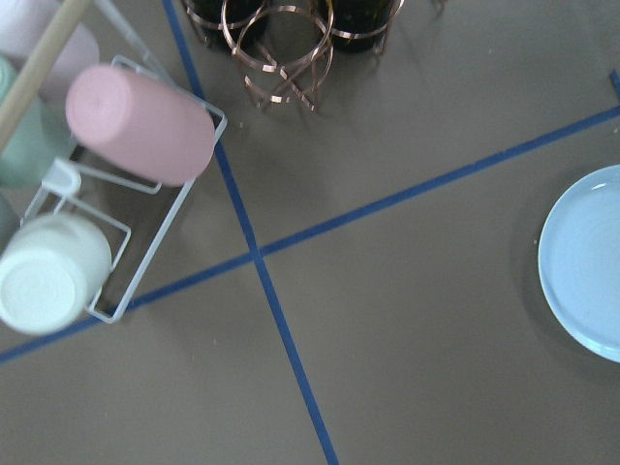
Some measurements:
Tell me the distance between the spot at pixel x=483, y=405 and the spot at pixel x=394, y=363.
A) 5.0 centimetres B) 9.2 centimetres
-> B)
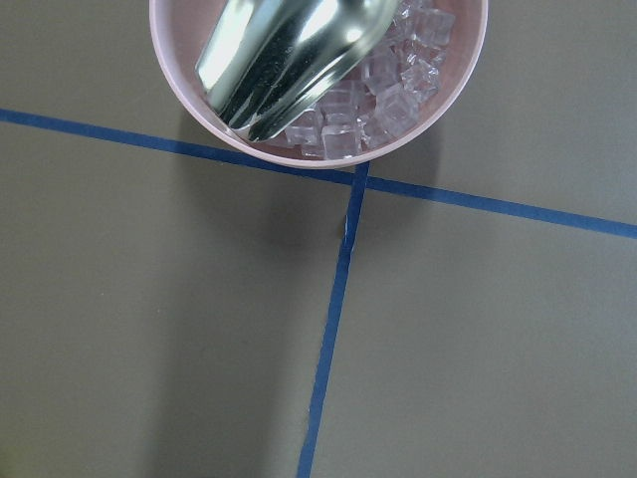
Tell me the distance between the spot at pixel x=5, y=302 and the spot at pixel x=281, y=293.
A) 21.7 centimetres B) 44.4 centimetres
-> A)
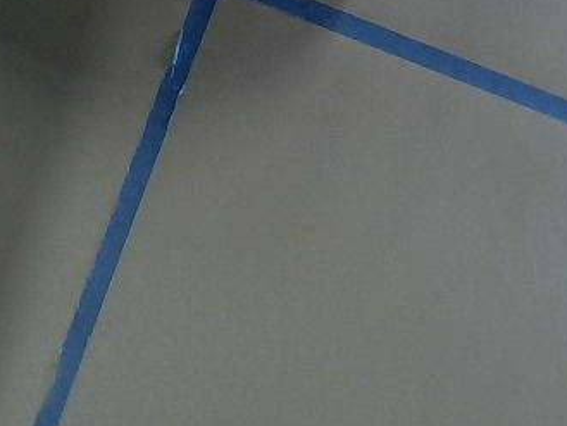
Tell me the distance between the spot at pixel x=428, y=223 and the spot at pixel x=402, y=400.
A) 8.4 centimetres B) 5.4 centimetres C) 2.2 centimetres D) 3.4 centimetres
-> A)
